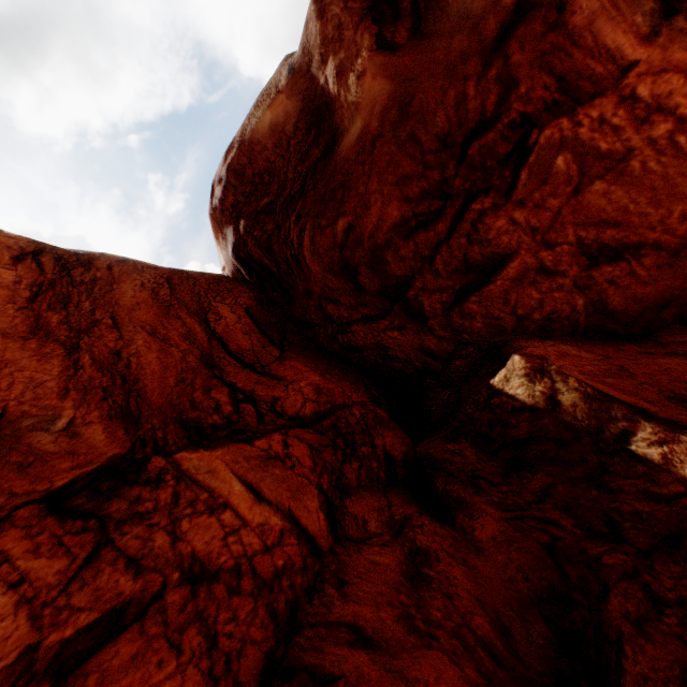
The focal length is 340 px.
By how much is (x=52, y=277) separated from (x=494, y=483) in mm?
10549

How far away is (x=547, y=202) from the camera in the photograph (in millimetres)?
6520

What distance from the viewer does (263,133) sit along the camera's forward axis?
10.9 metres

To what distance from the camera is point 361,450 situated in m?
8.18

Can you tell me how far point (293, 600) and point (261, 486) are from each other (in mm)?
1708

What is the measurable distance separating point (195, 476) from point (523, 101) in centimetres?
870

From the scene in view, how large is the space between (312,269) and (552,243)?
626cm

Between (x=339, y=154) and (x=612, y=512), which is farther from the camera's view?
(x=339, y=154)

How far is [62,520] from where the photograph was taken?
4.66m

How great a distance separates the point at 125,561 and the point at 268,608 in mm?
1956

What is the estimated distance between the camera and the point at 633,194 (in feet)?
19.3

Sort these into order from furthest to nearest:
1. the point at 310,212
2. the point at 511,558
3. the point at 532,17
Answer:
the point at 310,212, the point at 532,17, the point at 511,558

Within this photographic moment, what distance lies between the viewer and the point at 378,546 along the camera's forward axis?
5.47 meters

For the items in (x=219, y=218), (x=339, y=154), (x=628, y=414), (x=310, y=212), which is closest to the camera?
(x=628, y=414)

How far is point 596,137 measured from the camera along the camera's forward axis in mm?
5805

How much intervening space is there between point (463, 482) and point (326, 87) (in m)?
10.1

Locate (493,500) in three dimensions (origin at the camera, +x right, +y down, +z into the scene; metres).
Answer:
(2.51, 2.63, 5.75)

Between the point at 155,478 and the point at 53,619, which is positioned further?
the point at 155,478

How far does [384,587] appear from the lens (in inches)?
182

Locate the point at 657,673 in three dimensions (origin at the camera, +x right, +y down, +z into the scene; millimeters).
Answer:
(2990, 3144, 3271)

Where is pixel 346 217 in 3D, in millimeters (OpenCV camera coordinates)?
(72, -3362, 9156)

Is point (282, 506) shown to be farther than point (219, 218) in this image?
No

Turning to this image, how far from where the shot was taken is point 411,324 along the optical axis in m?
9.54
